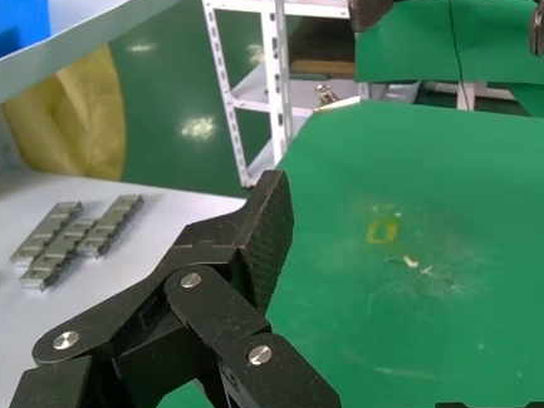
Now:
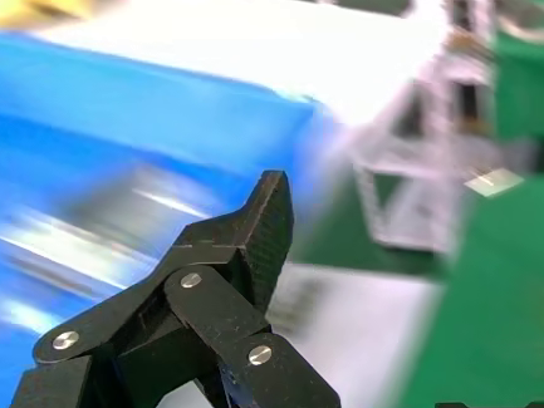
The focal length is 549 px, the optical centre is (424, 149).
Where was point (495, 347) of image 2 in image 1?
[303, 254]
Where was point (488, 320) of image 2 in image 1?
[301, 229]
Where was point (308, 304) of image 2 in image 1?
[121, 219]
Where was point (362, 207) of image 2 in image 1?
[232, 149]
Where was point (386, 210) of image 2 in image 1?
[257, 152]
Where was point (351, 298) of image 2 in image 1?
[172, 216]
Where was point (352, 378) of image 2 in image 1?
hidden
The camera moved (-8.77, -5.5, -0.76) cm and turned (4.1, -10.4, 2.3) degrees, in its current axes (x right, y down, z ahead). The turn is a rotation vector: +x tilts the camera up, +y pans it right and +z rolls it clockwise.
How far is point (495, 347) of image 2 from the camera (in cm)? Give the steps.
Same point in image 1: (303, 254)
Lens distortion: small
Without the rotation = (303, 254) rotated by (-4.1, 10.4, -2.3) degrees = (408, 295)
Disparity in x = 408 - 495 = -87 px
Pixels from centre = 408 - 424 = -16 px
Depth = (focal length × move right - pixels from centre × move ahead) / disparity = (549 × (-8.77) - (-16) × (-0.76)) / (-87) = (-4814.73 - 12.16) / (-87) = -4826.89 / (-87) = 55.5 cm
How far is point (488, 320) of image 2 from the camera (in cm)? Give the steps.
Same point in image 1: (301, 229)
Lens distortion: small
Without the rotation = (301, 229) rotated by (-4.1, 10.4, -2.3) degrees = (406, 270)
Disparity in x = 406 - 488 = -82 px
Pixels from centre = 406 - 424 = -18 px
Depth = (focal length × move right - pixels from centre × move ahead) / disparity = (549 × (-8.77) - (-18) × (-0.76)) / (-82) = (-4814.73 - 13.68) / (-82) = -4828.41 / (-82) = 58.9 cm
